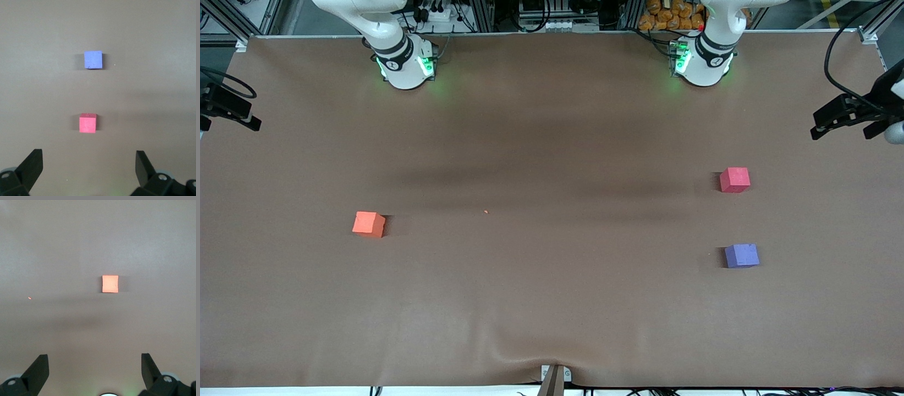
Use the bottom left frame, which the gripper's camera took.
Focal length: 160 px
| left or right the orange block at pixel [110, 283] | right |
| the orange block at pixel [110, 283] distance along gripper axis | 0.443 m |
